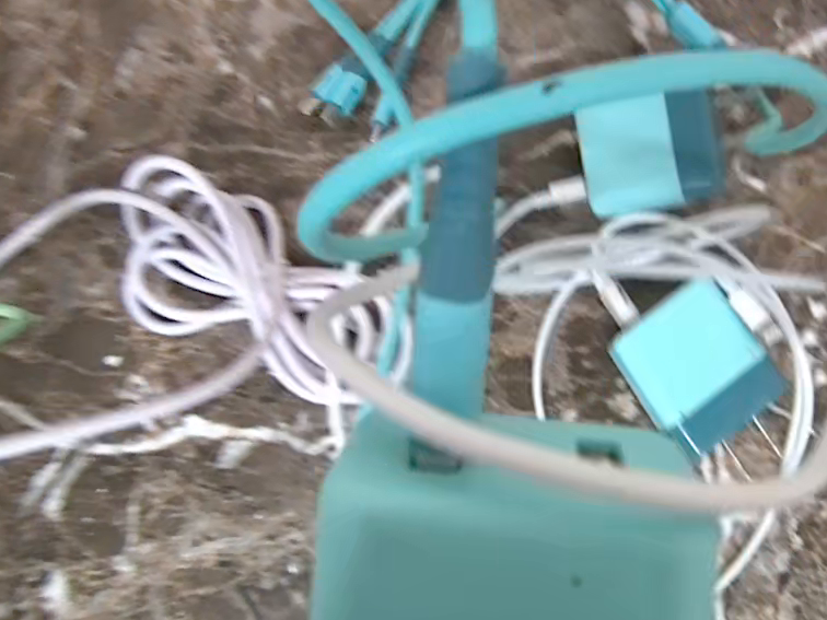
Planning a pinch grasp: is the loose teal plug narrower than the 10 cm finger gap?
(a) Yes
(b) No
a
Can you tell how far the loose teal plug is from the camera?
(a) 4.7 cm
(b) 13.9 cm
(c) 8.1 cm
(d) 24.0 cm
d
